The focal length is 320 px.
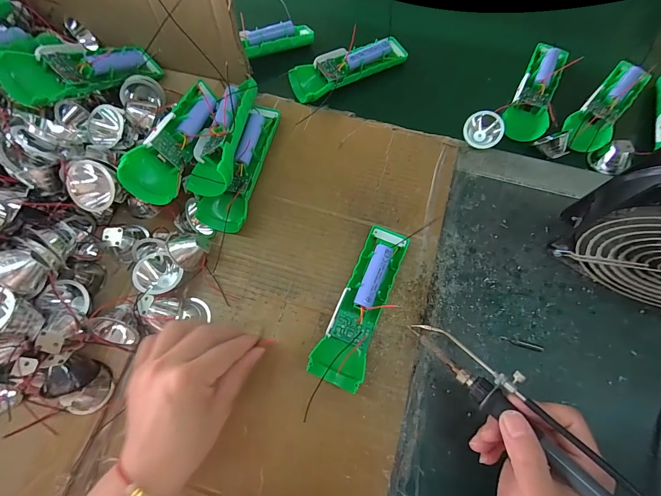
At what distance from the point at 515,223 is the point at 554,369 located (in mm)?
151

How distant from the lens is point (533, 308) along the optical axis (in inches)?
13.04

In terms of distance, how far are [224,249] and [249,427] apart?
17.5 cm

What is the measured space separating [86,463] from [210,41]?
0.428 meters

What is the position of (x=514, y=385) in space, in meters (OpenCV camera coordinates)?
(0.135, 0.101, 0.237)

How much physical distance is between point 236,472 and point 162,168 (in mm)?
288

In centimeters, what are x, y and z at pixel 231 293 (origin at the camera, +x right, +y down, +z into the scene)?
(-10.3, 4.7, 33.5)

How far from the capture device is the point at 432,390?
1.029 feet

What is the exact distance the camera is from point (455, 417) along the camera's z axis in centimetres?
30.7

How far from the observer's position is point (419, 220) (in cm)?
35.6

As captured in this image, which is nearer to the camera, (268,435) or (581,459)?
(581,459)

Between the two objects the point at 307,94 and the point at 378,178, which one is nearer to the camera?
the point at 378,178

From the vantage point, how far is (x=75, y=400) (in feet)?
0.937

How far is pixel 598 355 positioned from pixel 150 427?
391 millimetres

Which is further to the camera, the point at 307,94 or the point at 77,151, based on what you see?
the point at 307,94

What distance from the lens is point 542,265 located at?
0.341 metres

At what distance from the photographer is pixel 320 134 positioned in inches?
15.74

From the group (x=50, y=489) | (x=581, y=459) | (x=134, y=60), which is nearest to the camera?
(x=581, y=459)

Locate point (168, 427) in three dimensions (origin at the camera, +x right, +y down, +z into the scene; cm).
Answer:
(-10.7, 11.9, 21.4)

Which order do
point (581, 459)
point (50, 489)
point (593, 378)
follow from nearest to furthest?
point (581, 459), point (50, 489), point (593, 378)

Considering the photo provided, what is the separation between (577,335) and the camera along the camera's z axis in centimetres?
32.0

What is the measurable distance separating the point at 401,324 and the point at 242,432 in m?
0.180

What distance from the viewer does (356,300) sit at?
30.8 cm
